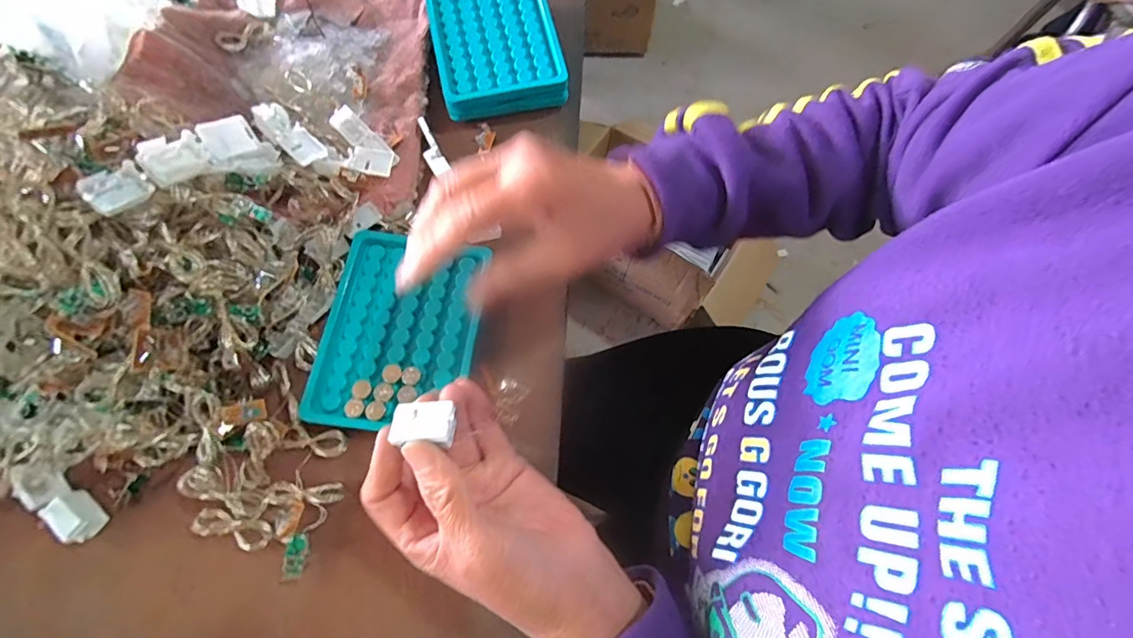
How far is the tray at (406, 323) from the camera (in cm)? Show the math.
Edge pixels: (401, 235), (370, 431)
Real size ≈ 12.9 cm
Size in the image = √((401 − 370)² + (431 − 235)²) = 198 px
Focal length ≈ 480 px
Distance = focal length × real size / size in the image = 480 × 12.9 / 198 = 31.3 cm
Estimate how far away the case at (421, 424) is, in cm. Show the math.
Edge pixels: (390, 424), (456, 424)
Real size ≈ 3.1 cm
Size in the image = 456 − 390 = 66 px
Distance = focal length × real size / size in the image = 480 × 3.1 / 66 = 22.5 cm
